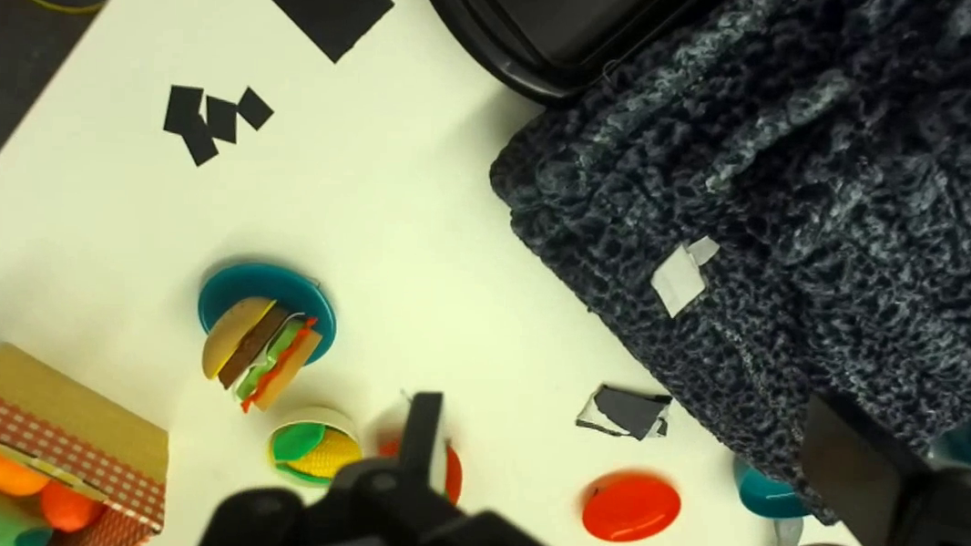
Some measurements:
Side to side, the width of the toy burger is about 7 cm.
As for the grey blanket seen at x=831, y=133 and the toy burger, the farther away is the toy burger.
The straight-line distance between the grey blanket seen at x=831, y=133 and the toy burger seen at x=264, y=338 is 38 cm.
